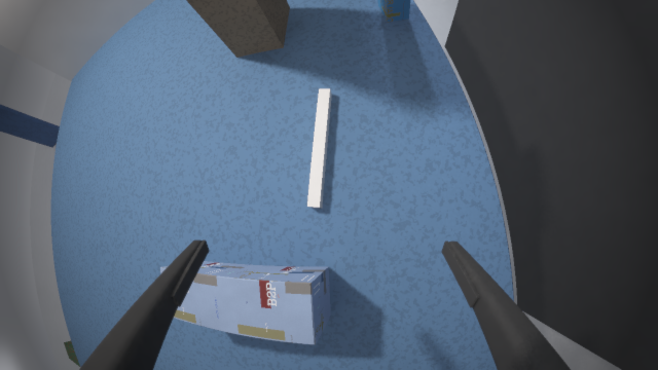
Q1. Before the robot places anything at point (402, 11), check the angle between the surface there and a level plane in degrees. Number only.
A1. 90

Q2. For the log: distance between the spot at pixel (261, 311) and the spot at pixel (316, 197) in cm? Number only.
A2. 10.9

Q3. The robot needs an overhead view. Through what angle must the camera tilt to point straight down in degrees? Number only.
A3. 14

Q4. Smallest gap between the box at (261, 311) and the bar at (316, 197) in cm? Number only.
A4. 5.5

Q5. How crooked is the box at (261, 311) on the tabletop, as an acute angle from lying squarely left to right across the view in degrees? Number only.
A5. 3

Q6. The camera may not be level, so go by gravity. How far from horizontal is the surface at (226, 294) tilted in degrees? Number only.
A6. 0

